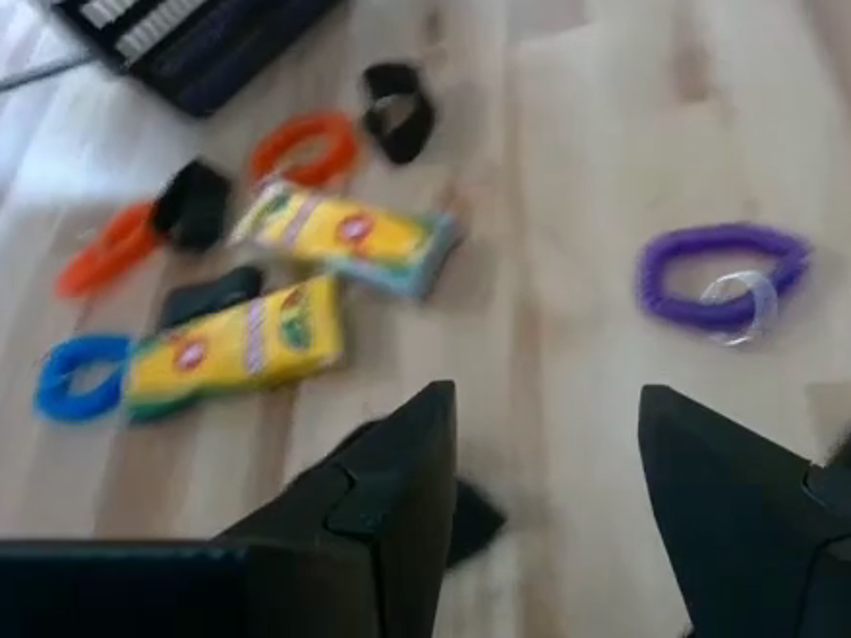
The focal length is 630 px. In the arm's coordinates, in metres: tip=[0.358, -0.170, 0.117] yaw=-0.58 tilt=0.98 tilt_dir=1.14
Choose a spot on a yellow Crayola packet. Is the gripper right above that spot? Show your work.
Yellow Crayola packet: at (258, 345)
Spot straight below the gripper: (593, 559)
Offset right in the image ≈ -0.120 m
Offset up in the image ≈ 0.081 m
Image right, in the arm's axes = (cos(yaw), sin(yaw)) = (cos(-0.58), sin(-0.58)) = (0.836, -0.548)
Image up, in the arm's axes = (-sin(yaw), cos(yaw)) = (0.548, 0.836)
Move = offset right × image right + offset up × image up = -0.120 × (0.836, -0.548) + 0.081 × (0.548, 0.836) = (-0.056, 0.133) m
Goal = tip + move = (0.358, -0.170) + (-0.056, 0.133) = (0.302, -0.037) m
Length of the move = √((-0.056)² + 0.133²) = 0.144 m
Lined up (within 0.02 m)? 0.144 ≥ 0.02, so no
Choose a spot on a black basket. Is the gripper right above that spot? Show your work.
Black basket: at (188, 22)
Spot straight below the gripper: (593, 559)
Offset right in the image ≈ -0.171 m
Offset up in the image ≈ 0.249 m
Image right, in the arm's axes = (cos(yaw), sin(yaw)) = (cos(-0.58), sin(-0.58)) = (0.836, -0.548)
Image up, in the arm's axes = (-sin(yaw), cos(yaw)) = (0.548, 0.836)
Move = offset right × image right + offset up × image up = -0.171 × (0.836, -0.548) + 0.249 × (0.548, 0.836) = (-0.007, 0.302) m
Goal = tip + move = (0.358, -0.170) + (-0.007, 0.302) = (0.351, 0.132) m
Length of the move = √((-0.007)² + 0.302²) = 0.302 m
Lined up (within 0.02 m)? 0.302 ≥ 0.02, so no
